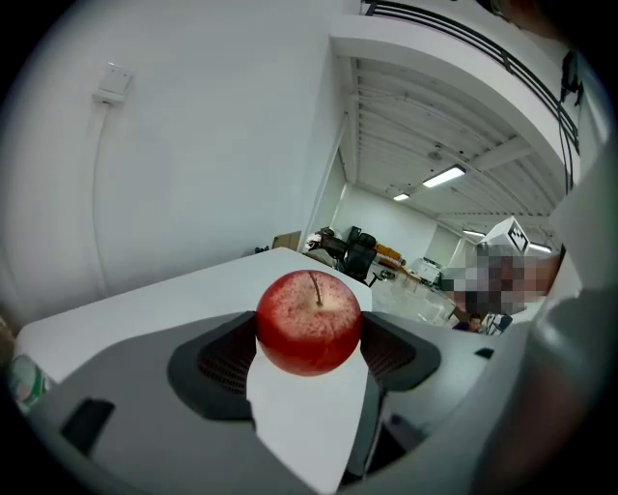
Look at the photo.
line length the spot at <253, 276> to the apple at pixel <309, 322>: 51.9 cm
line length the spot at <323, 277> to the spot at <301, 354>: 5.0 cm
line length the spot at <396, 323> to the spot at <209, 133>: 64.5 cm
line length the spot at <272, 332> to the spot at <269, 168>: 87.3 cm
